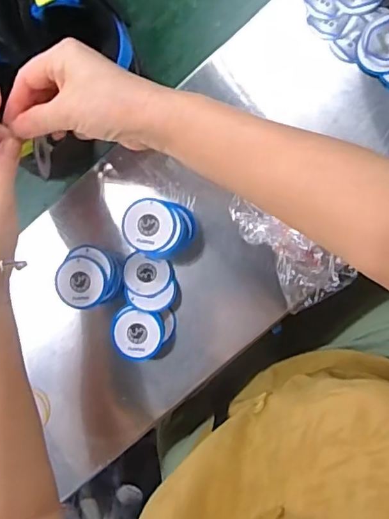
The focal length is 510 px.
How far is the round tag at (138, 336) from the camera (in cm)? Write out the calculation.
Endpoints: (134, 308), (134, 361)
Actual span ≈ 5.1 cm
Apparent span = 361 - 308 = 53 px
Distance = focal length × actual span / apparent span = 510 × 5.1 / 53 = 49.1 cm
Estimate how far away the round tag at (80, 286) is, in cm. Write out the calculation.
Endpoints: (80, 256), (80, 309)
Actual span ≈ 4.9 cm
Apparent span = 309 - 256 = 53 px
Distance = focal length × actual span / apparent span = 510 × 4.9 / 53 = 47.2 cm
